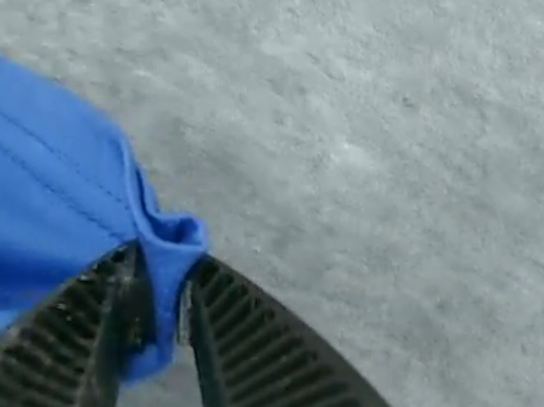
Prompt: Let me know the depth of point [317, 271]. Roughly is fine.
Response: 7 inches

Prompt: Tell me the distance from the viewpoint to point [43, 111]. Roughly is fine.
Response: 6 inches

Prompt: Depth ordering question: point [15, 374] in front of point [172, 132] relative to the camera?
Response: yep

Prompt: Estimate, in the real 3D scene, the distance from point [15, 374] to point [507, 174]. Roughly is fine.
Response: 6 inches

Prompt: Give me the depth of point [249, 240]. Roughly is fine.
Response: 7 inches

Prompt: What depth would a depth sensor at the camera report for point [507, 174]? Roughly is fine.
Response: 8 inches

